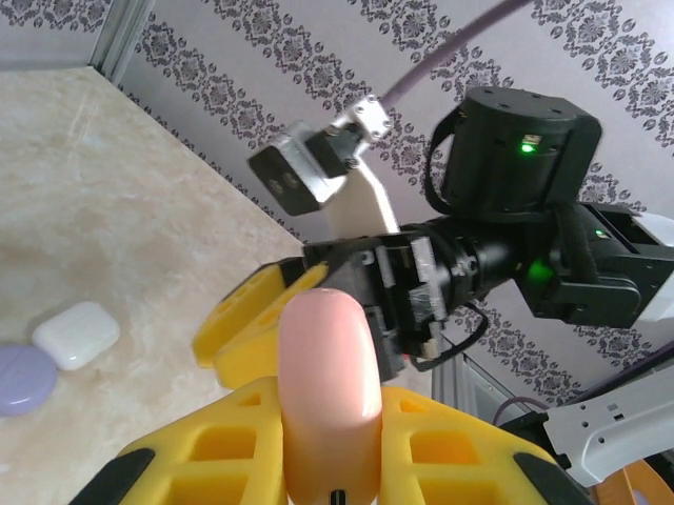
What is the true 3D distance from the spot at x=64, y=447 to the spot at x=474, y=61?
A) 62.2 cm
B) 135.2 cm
A
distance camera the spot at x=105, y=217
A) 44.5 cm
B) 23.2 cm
A
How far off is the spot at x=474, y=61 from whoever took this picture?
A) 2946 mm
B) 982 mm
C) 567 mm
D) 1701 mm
C
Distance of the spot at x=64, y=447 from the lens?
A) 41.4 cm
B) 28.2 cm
B
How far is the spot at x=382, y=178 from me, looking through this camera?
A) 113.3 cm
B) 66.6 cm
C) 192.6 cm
B
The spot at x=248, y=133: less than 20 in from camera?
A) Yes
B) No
B
